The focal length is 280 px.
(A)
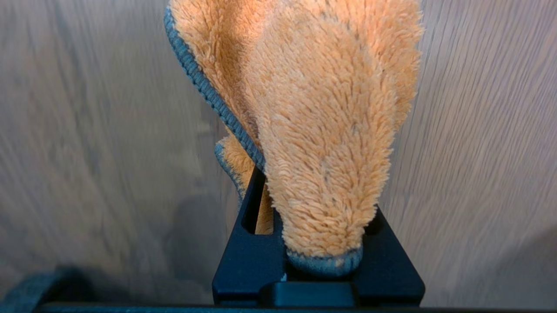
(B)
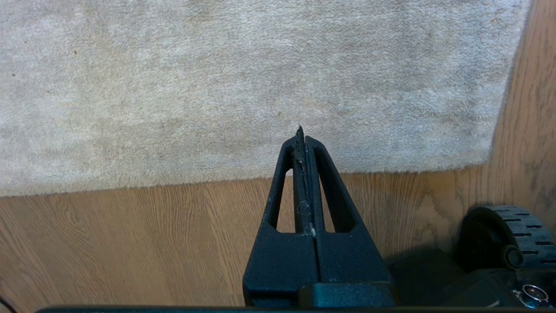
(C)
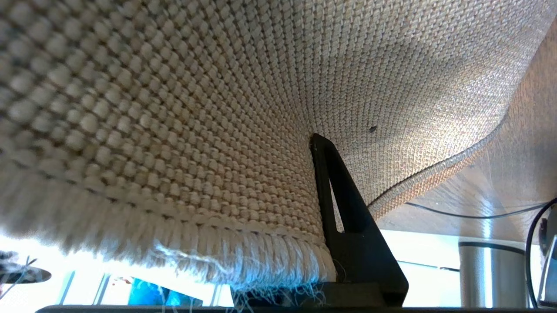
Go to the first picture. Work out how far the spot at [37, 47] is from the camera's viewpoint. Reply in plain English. About 313 mm.
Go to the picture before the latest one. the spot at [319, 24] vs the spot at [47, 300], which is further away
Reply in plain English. The spot at [47, 300] is further.
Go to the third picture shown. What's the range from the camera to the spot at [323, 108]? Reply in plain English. It's about 99 mm away.
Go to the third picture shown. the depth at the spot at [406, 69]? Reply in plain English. I'd estimate 103 mm.
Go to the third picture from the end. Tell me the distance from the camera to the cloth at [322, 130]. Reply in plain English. 64 mm, roughly.
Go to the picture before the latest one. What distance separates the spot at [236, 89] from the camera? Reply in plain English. Estimated at 428 mm.
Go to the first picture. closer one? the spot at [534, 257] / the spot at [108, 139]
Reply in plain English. The spot at [108, 139] is nearer the lens.
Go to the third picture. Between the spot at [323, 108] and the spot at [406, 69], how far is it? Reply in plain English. Somewhere around 35 mm.
